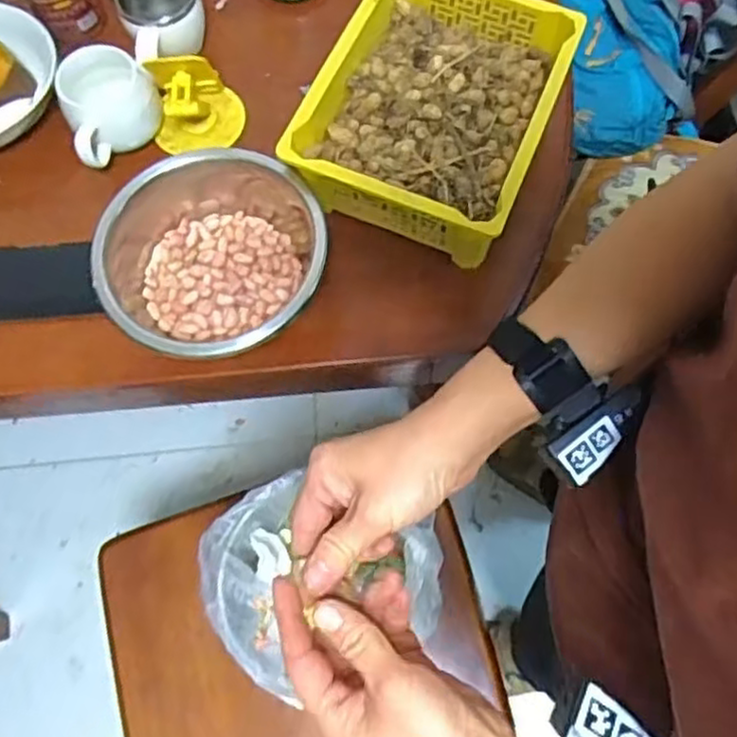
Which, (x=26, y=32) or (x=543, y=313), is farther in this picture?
(x=26, y=32)

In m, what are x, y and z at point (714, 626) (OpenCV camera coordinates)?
(0.139, 0.100, 0.283)

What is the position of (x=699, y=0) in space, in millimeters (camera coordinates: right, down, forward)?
(501, -556, 950)

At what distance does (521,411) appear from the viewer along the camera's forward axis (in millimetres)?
394

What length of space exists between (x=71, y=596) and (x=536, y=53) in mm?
1206

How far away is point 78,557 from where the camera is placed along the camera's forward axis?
1.37 meters

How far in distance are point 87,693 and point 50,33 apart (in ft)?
3.59

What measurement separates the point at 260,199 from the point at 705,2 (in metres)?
0.76

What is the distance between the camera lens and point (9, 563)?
135.5 cm

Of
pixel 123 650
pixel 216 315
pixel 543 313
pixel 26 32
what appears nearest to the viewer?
pixel 543 313

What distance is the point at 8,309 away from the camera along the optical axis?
677 millimetres

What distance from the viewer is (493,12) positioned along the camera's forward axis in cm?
68.0

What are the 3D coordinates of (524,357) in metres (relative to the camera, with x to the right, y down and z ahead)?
(0.090, -0.009, 0.394)

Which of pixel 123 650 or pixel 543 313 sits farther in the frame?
pixel 123 650

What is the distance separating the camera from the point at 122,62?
2.218 feet

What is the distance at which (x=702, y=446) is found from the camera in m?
0.30

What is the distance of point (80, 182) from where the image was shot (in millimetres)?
712

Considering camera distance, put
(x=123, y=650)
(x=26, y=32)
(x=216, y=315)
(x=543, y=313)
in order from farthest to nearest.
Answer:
(x=123, y=650)
(x=26, y=32)
(x=216, y=315)
(x=543, y=313)

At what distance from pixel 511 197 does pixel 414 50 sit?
0.708ft

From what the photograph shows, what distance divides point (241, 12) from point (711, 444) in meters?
0.71

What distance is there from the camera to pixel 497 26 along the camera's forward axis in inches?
27.34

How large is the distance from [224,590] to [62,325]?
11.73 inches
